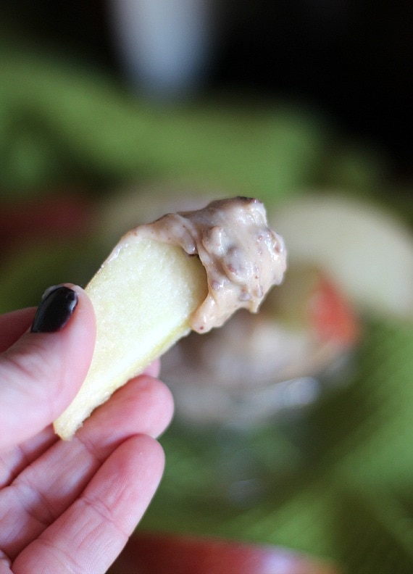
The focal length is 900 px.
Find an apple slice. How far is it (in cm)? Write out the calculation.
Position in the image: (174, 291)
Opposite edges: (54, 422), (263, 209)
Size in the image = sqrt((263 - 54)^2 + (422 - 209)^2) = 298 px
Physical size ≈ 7.3 cm
Distance from the camera = focal length * physical size / size in the image = 900 * 7.3 / 298 = 22.0 cm
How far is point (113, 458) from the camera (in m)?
0.233
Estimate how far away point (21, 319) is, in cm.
23.8
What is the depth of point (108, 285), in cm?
22.1
